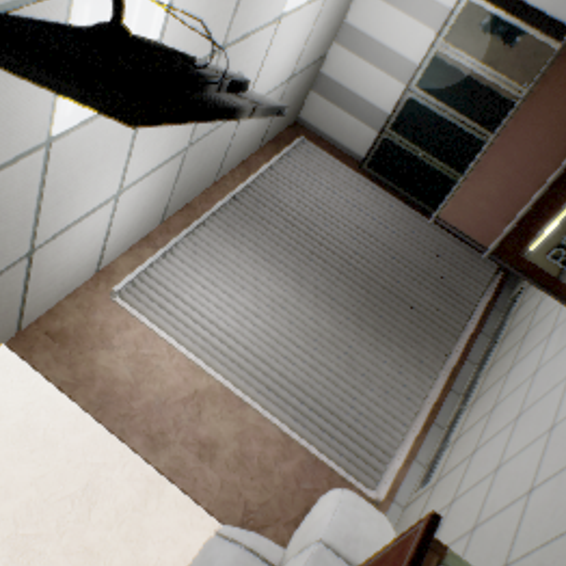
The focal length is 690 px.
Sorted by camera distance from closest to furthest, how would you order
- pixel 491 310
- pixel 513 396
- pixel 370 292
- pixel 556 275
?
pixel 556 275 < pixel 513 396 < pixel 370 292 < pixel 491 310

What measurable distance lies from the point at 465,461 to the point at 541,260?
150 centimetres

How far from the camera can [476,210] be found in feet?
15.9

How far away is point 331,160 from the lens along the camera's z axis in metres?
8.53

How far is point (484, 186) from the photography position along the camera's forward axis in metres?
4.72

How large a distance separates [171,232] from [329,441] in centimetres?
259

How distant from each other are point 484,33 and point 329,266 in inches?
105

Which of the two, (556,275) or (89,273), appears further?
(89,273)

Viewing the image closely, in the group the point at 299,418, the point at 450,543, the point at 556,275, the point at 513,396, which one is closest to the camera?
the point at 450,543

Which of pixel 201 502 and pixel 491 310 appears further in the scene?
pixel 491 310

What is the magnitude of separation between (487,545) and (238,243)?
3948 mm

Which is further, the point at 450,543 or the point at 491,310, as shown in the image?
the point at 491,310

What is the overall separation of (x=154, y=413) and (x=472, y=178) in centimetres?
291

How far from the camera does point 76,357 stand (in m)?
5.48

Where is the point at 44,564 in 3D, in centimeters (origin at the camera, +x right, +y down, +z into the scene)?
(-159, 187, 436)

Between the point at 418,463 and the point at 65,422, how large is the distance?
3.01 metres

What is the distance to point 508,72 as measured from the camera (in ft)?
23.3

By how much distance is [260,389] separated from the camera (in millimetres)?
5876

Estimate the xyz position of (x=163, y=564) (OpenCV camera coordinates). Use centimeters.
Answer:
(-85, 196, 468)

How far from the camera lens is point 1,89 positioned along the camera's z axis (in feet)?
11.0

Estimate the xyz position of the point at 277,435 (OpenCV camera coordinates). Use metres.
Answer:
(-0.08, 1.27, 5.77)

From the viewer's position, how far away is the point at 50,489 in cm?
470

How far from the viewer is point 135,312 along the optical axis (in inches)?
236
